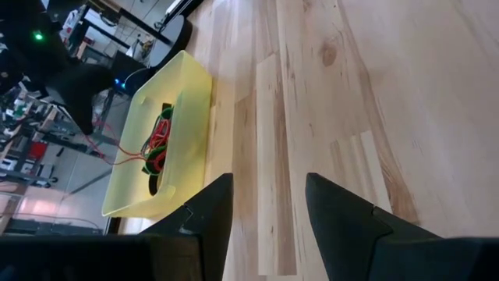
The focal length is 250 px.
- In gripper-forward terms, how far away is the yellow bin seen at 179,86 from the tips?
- 29.7 cm
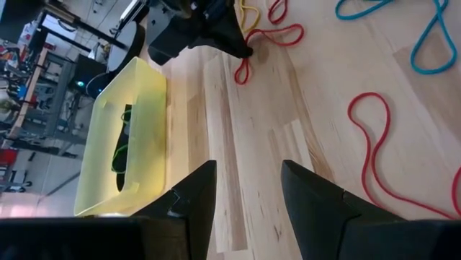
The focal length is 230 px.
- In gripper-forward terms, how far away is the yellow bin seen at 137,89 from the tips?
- 29.6 cm
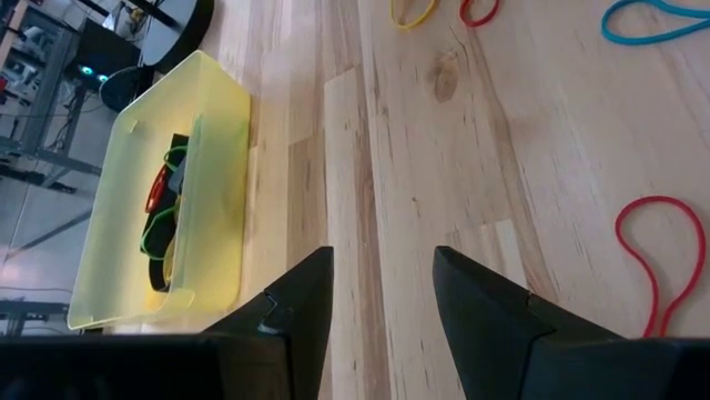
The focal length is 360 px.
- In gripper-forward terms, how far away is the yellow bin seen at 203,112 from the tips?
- 24.4 cm
